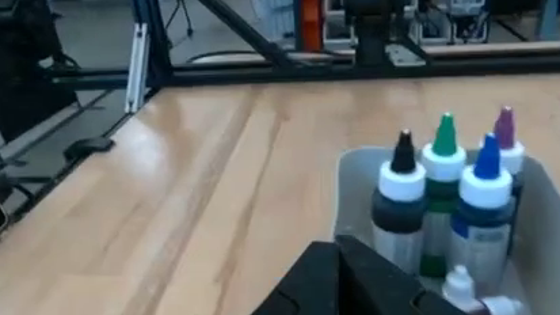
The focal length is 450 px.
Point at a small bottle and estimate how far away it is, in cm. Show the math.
Position in the image: (400, 194)
Edges: (373, 202), (425, 202)
Apparent span = 425 − 373 = 52 px
True span ≈ 3.2 cm
Depth = focal length × true span ÷ apparent span = 450 × 3.2 ÷ 52 = 27.7 cm
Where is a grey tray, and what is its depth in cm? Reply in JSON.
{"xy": [559, 280], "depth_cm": 24.9}
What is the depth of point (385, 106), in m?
0.604
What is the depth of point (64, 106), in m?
3.080
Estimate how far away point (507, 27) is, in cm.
323.6
